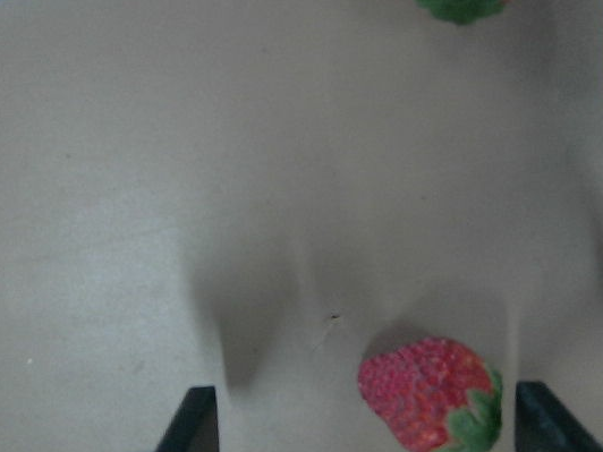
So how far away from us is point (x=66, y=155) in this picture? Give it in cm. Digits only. 14.8
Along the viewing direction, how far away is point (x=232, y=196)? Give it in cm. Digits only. 15.0
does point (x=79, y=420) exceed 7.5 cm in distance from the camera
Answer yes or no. Yes.
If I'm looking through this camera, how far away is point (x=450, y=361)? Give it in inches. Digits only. 5.5
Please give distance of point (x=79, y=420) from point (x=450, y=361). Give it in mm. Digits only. 112
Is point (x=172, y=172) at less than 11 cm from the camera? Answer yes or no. No.
